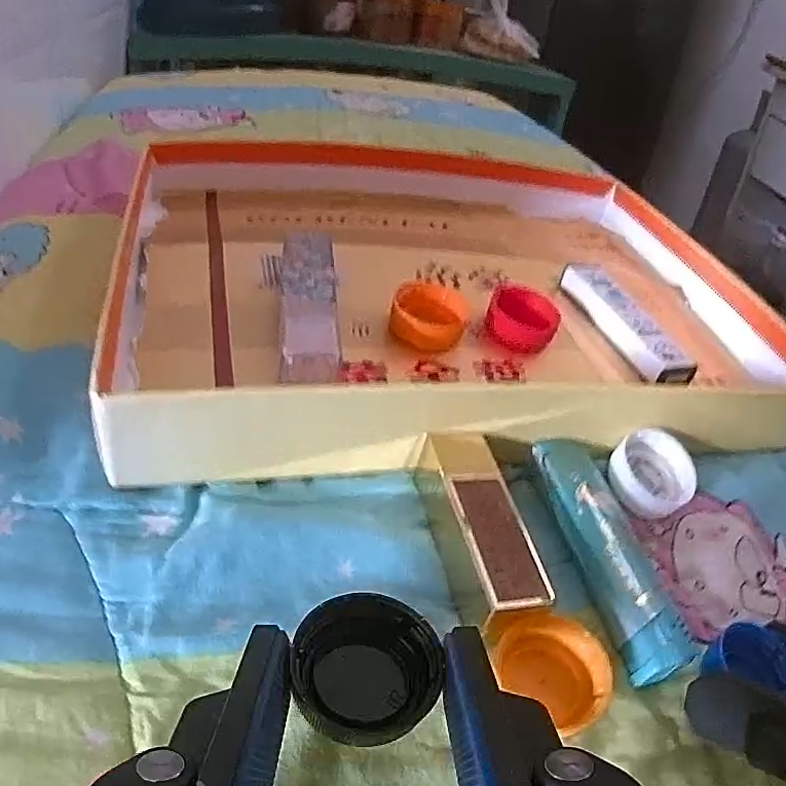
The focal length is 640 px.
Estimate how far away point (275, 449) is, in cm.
17.4
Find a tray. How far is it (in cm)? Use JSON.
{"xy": [465, 239], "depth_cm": 31.9}
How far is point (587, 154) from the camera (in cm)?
201.1
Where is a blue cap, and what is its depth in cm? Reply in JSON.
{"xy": [743, 658], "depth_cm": 14.9}
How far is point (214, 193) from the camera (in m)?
0.324
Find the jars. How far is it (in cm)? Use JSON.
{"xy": [383, 15], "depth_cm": 93.1}
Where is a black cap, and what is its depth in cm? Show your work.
Position in the image: (368, 681)
Opposite edges: (369, 593), (369, 747)
Apparent size = 747 - 593 = 154 px
True size ≈ 3.1 cm
Distance from the camera = focal length · true size / apparent size = 640 · 3.1 / 154 = 12.9 cm
